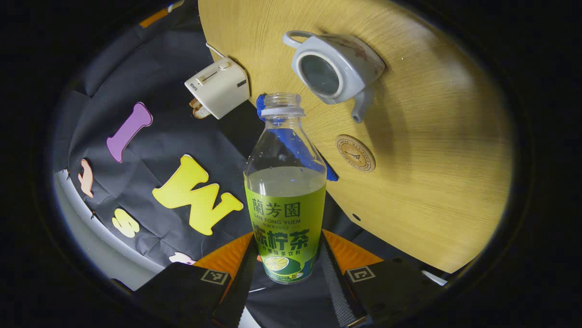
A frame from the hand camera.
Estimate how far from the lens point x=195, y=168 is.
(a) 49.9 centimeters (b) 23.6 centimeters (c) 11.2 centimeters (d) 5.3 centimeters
a
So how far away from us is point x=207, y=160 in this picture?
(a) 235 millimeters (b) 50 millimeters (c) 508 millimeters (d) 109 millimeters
c
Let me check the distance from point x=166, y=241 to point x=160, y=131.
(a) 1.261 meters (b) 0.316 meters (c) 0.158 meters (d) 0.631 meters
d
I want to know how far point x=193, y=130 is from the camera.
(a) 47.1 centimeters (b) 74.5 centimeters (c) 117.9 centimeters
a
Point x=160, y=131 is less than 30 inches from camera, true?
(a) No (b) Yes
b
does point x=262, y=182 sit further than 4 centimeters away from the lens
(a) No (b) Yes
b
